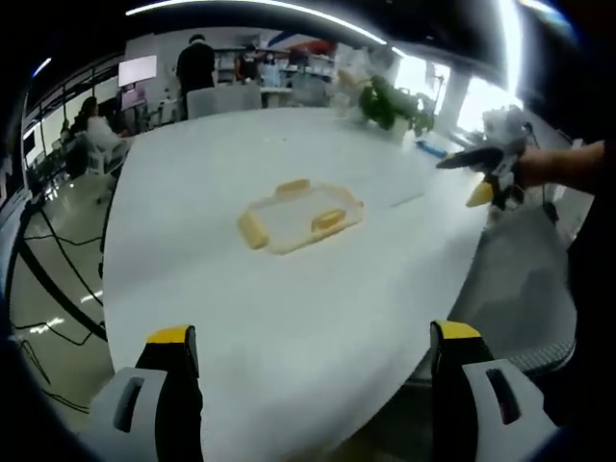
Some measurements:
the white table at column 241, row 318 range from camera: 19 centimetres.
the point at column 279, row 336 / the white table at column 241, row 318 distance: 4 centimetres.
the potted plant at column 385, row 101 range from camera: 72 centimetres.
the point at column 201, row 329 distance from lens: 17 centimetres.
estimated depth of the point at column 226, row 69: 290 centimetres.
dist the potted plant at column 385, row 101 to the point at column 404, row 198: 59 centimetres.
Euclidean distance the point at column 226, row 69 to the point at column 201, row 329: 468 centimetres.
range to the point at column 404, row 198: 42 centimetres.
